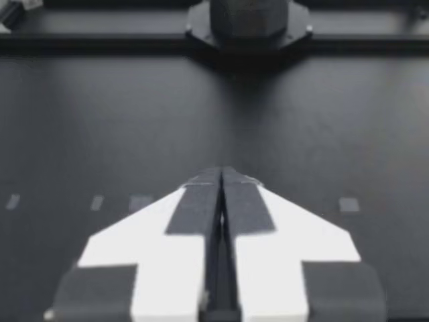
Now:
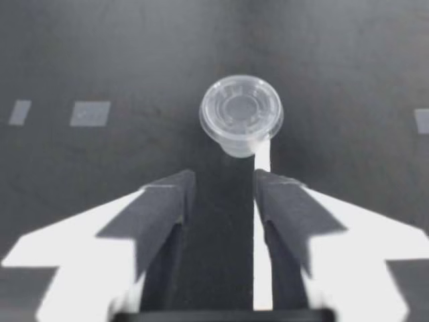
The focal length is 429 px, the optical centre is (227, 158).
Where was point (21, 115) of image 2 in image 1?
[98, 205]
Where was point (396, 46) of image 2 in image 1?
[328, 165]
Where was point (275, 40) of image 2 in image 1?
[254, 163]
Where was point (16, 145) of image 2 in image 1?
[96, 224]
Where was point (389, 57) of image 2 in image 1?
[323, 171]
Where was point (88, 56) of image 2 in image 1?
[139, 173]
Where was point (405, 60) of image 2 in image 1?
[333, 173]
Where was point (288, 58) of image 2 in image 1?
[262, 173]
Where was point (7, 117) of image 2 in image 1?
[90, 208]
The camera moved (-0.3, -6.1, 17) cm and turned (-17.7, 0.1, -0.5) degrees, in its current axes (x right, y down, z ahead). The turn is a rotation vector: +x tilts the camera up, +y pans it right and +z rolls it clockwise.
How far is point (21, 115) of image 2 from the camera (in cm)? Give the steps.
Same point in image 1: (98, 205)
Lens distortion: small
With the camera's turn undone = (98, 205) rotated by (17.7, -0.1, 0.5) degrees = (95, 70)
Disparity in x = 95 - 21 = 74 px
Pixels from centre = 95 - 227 = -132 px
Depth = (focal length · move right - pixels from centre · move ahead) / disparity = (429 · (-0.3) - (-132) · 17) / 74 = (-128.7 - (-2244)) / 74 = 2115.3 / 74 = 28.6 cm
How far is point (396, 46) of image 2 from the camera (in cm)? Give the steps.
Same point in image 1: (328, 165)
Lens distortion: small
With the camera's turn undone = (328, 165) rotated by (17.7, -0.1, 0.5) degrees = (332, 30)
Disparity in x = 332 - 396 = -64 px
Pixels from centre = 332 - 227 = 105 px
Depth = (focal length · move right - pixels from centre · move ahead) / disparity = (429 · (-0.3) - 105 · 17) / (-64) = (-128.7 - 1785) / (-64) = -1913.7 / (-64) = 29.9 cm
